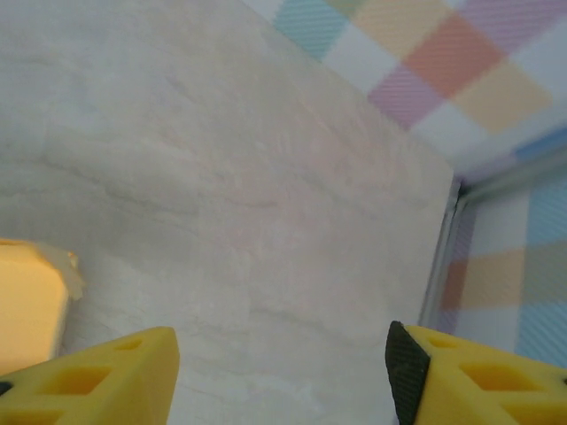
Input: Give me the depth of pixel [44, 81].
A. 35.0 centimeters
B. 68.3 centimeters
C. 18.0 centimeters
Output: A. 35.0 centimeters
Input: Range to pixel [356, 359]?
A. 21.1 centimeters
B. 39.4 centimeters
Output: B. 39.4 centimeters
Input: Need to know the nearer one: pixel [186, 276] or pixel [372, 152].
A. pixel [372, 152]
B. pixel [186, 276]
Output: B. pixel [186, 276]
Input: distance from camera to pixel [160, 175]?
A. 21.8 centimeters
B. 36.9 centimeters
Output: B. 36.9 centimeters
